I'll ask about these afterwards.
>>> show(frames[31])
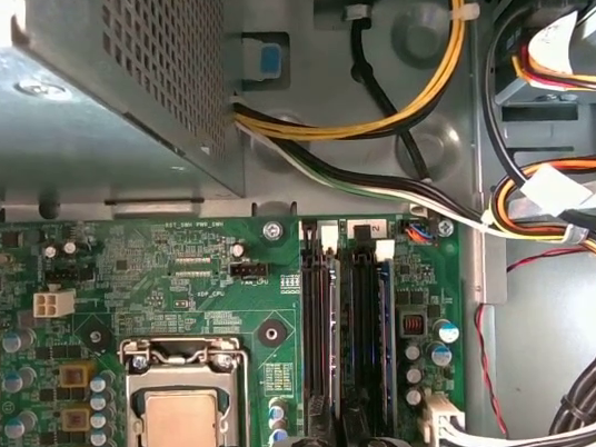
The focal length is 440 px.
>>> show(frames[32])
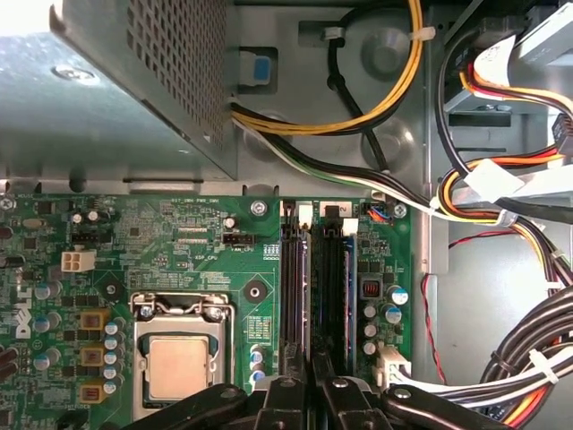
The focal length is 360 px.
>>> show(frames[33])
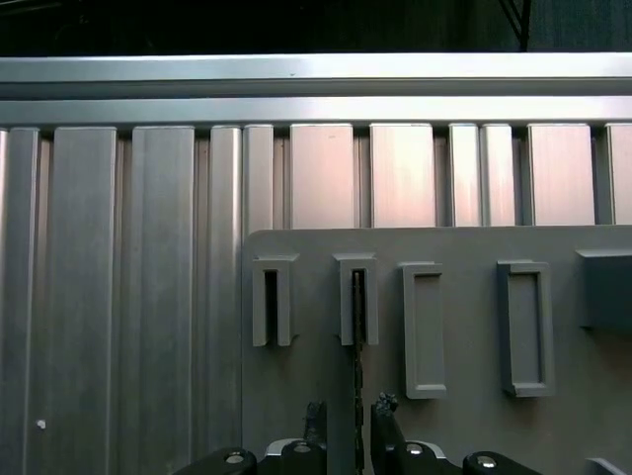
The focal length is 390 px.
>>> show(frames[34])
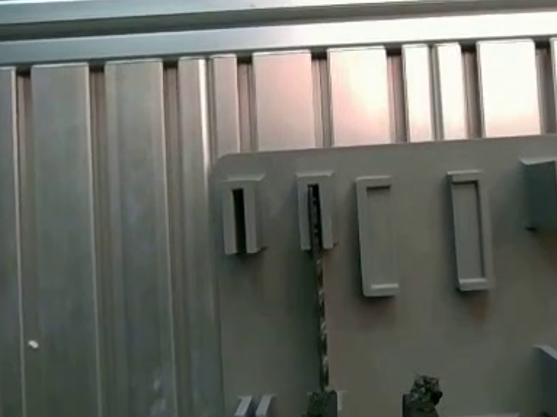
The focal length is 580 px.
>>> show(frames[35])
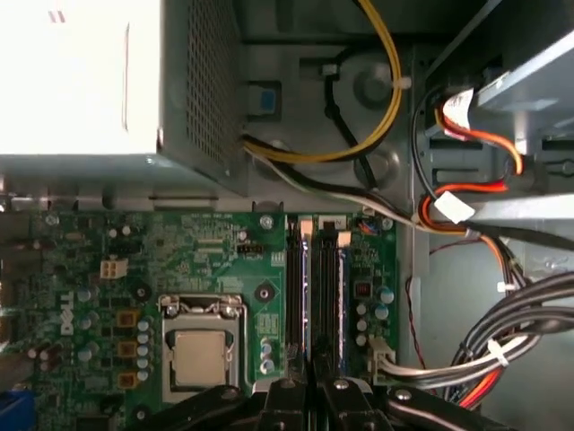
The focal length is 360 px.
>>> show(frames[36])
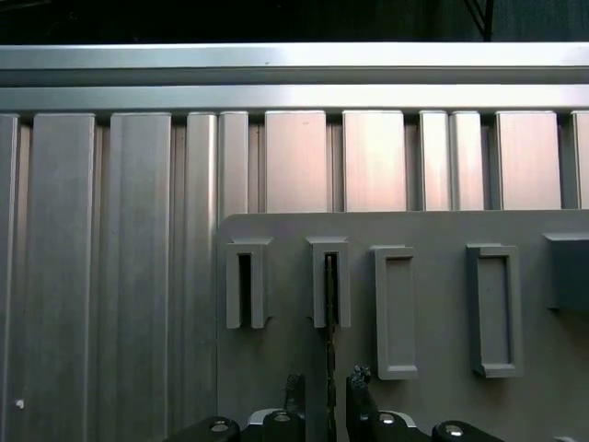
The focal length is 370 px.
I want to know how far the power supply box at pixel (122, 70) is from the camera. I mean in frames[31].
7.3 cm

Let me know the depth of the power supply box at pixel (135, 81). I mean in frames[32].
6.6 cm

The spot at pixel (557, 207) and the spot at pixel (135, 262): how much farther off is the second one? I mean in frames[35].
11.5 cm

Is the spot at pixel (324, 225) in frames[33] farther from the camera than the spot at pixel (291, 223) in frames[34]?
No

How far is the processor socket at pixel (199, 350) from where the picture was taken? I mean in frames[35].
21.0 cm

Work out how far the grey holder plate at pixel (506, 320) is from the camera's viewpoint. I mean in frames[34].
29.0 cm

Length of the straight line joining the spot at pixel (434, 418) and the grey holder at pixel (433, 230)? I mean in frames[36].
8.8 cm

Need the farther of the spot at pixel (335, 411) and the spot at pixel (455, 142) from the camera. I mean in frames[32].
The spot at pixel (455, 142)

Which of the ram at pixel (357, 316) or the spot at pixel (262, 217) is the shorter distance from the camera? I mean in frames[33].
The ram at pixel (357, 316)

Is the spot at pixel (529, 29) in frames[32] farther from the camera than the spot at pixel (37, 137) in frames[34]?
No

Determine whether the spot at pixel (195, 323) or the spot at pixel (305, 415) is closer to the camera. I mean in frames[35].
The spot at pixel (305, 415)

